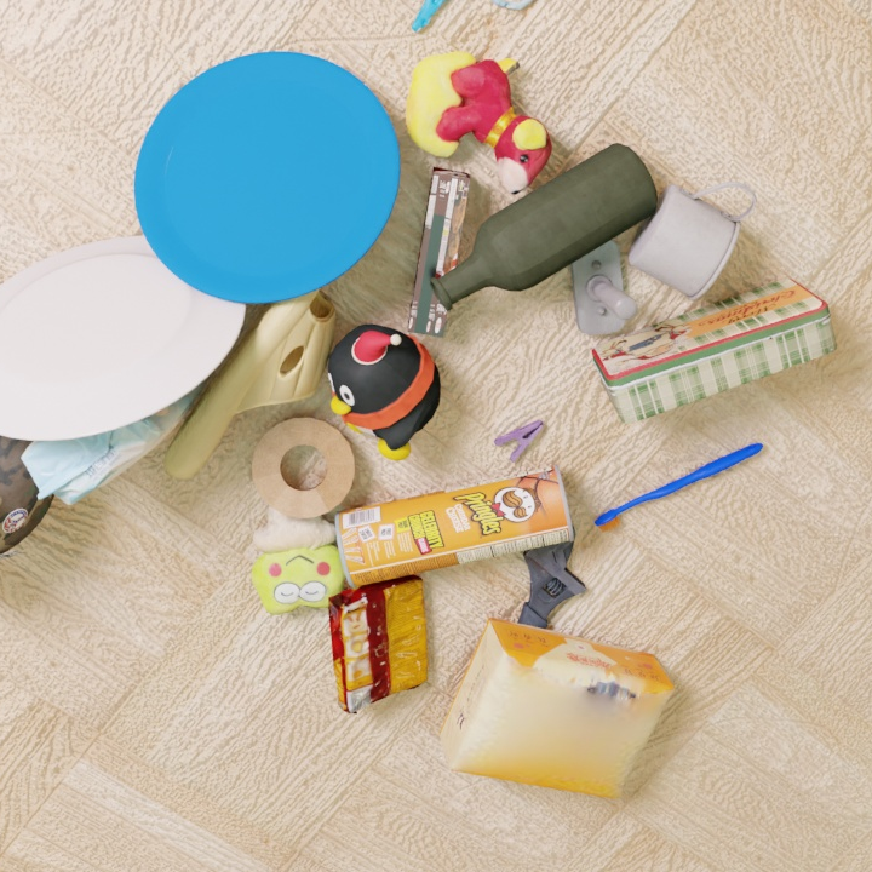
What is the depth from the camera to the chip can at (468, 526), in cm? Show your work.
Edges: (338, 550), (568, 504)
Physical size parallel to the image plane ≈ 22.3 cm
Size in pixels = √((568 − 338)² + (550 − 504)²) = 235 px
Focal length ≈ 1110 px
Depth = focal length × physical size ÷ size in pixels = 1110 × 22.3 ÷ 235 = 105.3 cm
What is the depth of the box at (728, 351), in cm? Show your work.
Edges: (604, 385), (828, 306)
Physical size parallel to the image plane ≈ 21.5 cm
Size in pixels = √((828 − 604)² + (385 − 306)²) = 238 px
Depth = focal length × physical size ÷ size in pixels = 1110 × 21.5 ÷ 238 = 100.3 cm
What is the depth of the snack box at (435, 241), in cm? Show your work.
Edges: (453, 171), (425, 335)
Physical size parallel to the image plane ≈ 14.8 cm
Size in pixels = √((453 − 425)² + (335 − 171)²) = 166 px
Depth = focal length × physical size ÷ size in pixels = 1110 × 14.8 ÷ 166 = 99.0 cm
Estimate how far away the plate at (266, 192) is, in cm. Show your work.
Edges: (134, 177), (399, 177)
Physical size parallel to the image plane ≈ 22.1 cm
Size in pixels = 399 − 134 = 265 px
Depth = focal length × physical size ÷ size in pixels = 1110 × 22.1 ÷ 265 = 92.6 cm
